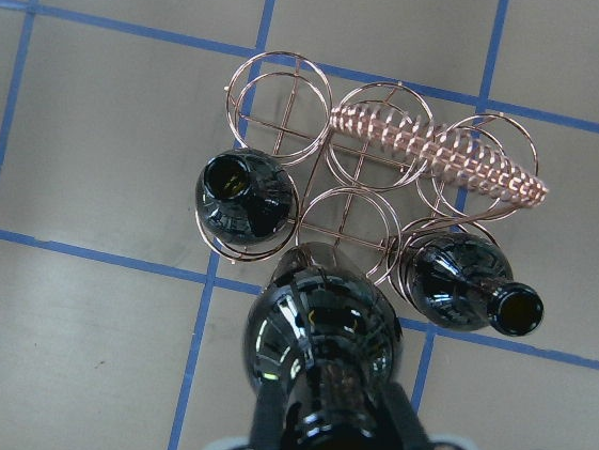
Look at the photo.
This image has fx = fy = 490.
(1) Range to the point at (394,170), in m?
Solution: 0.514 m, roughly.
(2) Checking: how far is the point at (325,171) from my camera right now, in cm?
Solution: Roughly 51.5 cm from the viewpoint.
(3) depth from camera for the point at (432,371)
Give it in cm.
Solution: I'd estimate 51.8 cm.
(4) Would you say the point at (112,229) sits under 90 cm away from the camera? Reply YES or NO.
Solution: YES.
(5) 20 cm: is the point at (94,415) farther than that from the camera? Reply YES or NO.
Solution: YES.
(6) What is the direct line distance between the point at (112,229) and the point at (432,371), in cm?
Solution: ~36.8 cm
